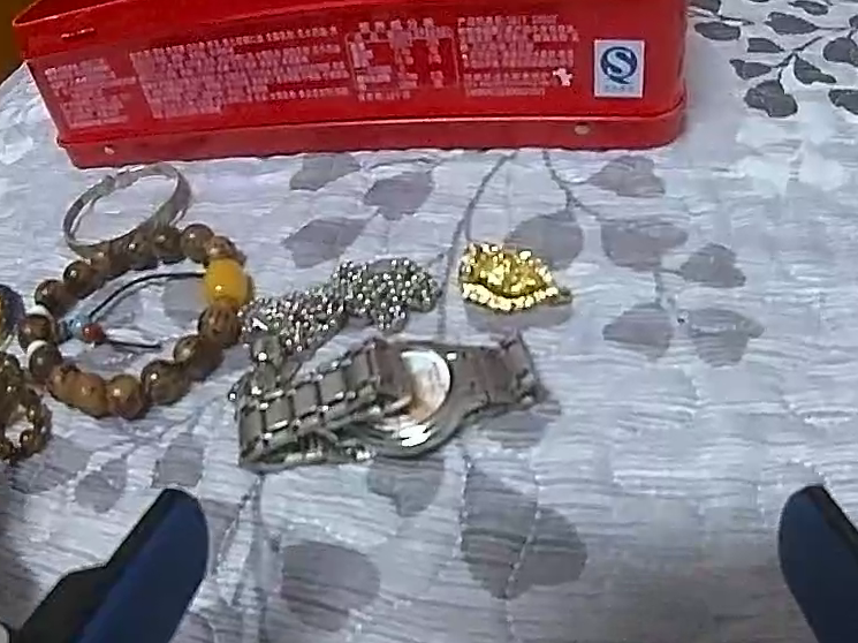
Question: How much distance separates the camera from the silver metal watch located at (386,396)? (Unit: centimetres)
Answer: From where the picture was taken, the silver metal watch located at (386,396) is about 15.1 centimetres away.

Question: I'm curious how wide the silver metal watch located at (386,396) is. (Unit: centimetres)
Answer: The silver metal watch located at (386,396) has a width of 2.6 centimetres.

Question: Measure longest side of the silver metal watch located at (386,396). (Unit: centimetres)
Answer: Measured along its longest side, the silver metal watch located at (386,396) is about 7.2 centimetres.

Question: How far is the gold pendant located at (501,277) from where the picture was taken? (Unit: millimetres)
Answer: The camera sees the gold pendant located at (501,277) at a depth of 184 millimetres.

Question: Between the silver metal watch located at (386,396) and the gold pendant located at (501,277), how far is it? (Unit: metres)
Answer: The direct distance between the gold pendant located at (501,277) and the silver metal watch located at (386,396) works out to 0.049 metres.

